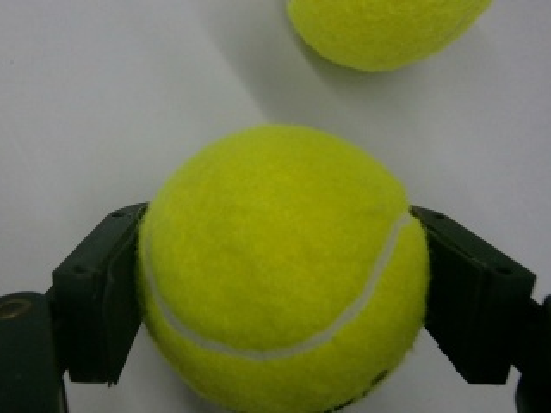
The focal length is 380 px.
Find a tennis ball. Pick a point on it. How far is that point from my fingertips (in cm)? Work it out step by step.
Where the fingertips would meet: at (271, 227), depth ≈ 11.2 cm
Tennis ball: at (281, 283), depth ≈ 6.5 cm
Ahead = object depth - fingertip depth = 6.5 - 11.2 = -4.7 cm
Right of the fingertips ≈ -0.2 cm
Down from the fingertips ≈ 0.7 cm
Distance = √(ahead² + right² + down²) = √((-4.7)² + (-0.2)² + 0.7²) = 4.8 cm
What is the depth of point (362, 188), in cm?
7.4
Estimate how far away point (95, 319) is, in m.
0.066
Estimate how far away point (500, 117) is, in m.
0.149
